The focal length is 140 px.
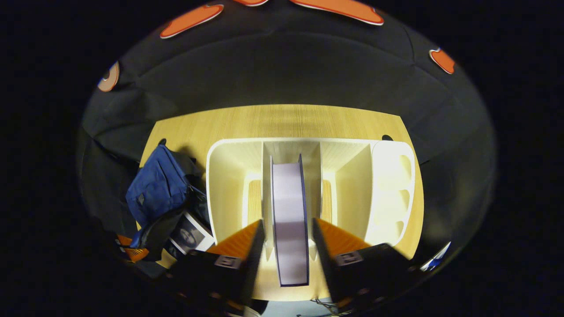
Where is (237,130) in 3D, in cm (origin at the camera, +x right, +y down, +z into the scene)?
(-14.0, -11.2, 41.3)

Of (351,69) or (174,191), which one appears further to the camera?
(174,191)

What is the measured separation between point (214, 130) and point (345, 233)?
46.2 centimetres

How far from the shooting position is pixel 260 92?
1.114 ft

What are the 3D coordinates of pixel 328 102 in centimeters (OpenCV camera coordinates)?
(14.6, -21.6, 40.0)

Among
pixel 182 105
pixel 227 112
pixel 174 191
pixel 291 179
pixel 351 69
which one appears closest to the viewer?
pixel 291 179

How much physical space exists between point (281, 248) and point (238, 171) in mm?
230

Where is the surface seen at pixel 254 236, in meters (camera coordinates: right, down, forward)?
(-0.026, 0.077, 0.112)

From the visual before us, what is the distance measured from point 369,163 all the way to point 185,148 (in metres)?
0.525

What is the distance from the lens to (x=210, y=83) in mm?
268

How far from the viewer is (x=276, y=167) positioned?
14.2cm

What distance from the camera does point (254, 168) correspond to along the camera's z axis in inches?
12.45

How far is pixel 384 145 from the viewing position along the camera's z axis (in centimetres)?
18.9

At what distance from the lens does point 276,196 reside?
131 mm

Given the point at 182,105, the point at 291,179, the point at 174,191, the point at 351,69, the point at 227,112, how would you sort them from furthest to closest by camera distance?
1. the point at 227,112
2. the point at 182,105
3. the point at 174,191
4. the point at 351,69
5. the point at 291,179

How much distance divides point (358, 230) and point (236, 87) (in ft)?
1.467

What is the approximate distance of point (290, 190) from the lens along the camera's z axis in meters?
0.133

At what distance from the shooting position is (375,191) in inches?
7.20

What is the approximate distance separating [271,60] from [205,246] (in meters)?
0.509

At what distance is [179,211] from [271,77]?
1.449ft

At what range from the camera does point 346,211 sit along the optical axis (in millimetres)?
263

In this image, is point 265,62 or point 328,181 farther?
point 328,181

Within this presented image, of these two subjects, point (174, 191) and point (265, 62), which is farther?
point (174, 191)
